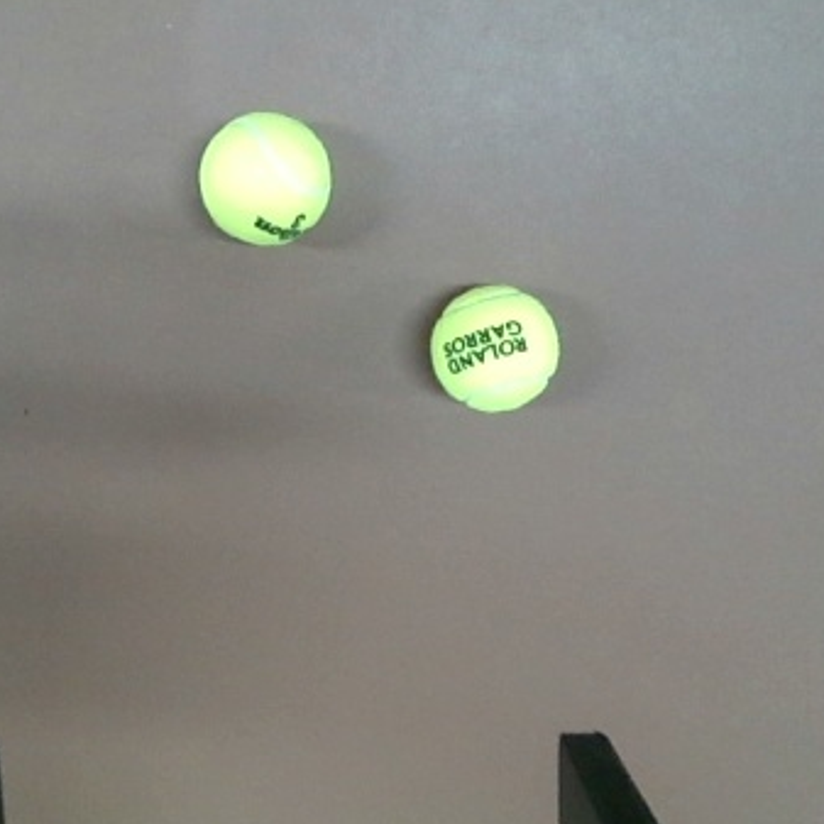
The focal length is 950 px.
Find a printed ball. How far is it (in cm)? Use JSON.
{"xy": [492, 348], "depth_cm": 48.5}
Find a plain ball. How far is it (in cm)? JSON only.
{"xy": [265, 177], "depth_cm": 46.5}
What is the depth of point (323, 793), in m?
0.64
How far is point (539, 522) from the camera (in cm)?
57.7
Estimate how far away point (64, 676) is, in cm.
61.7
